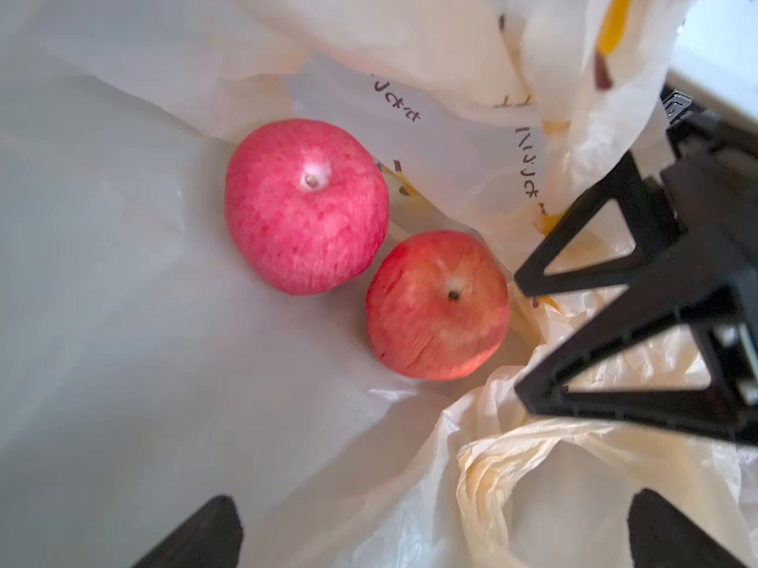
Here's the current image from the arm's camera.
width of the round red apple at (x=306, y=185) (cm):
6.9
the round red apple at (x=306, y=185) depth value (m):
0.166
